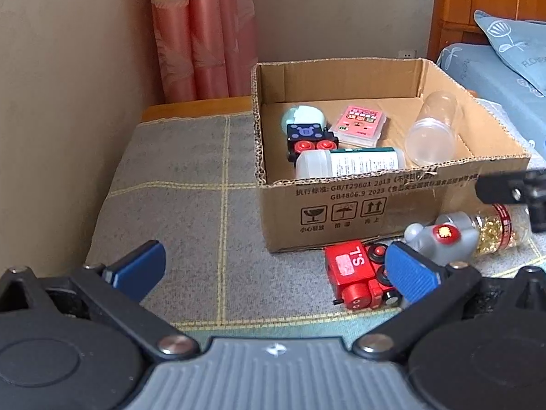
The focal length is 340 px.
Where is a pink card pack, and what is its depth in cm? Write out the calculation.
Position in the image: (360, 126)
Endpoints: (336, 123), (381, 132)
Apparent size = sqrt((381 - 336)^2 + (132 - 123)^2) = 46 px
Actual size: about 5.3 cm
Distance from the camera = focal length * actual size / apparent size = 340 * 5.3 / 46 = 39.2 cm
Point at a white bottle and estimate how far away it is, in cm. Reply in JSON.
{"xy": [348, 162], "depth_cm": 25.9}
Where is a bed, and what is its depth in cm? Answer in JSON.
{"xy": [509, 94], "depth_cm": 78.8}
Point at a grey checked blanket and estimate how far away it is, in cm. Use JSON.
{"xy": [188, 176], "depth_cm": 36.0}
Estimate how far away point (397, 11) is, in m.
1.216
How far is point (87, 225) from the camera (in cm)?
33.5
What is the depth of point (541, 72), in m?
0.824
